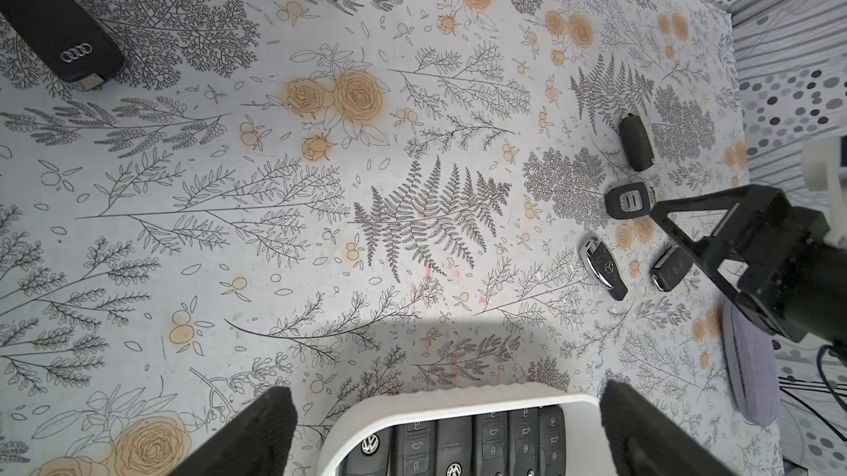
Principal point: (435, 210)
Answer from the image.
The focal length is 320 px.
Q1. Output the position of the car key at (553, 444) minus the position of the fingertips, along camera axes x right, y up, z backward, in millimetres.
A1. 102, -148, -201

Q2. Relative to the point where the closed fingertips meet, find the position of the Audi fob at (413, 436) along the camera axes x right, y up, z backward. Give the answer in millimetres.
A2. -22, -108, -151

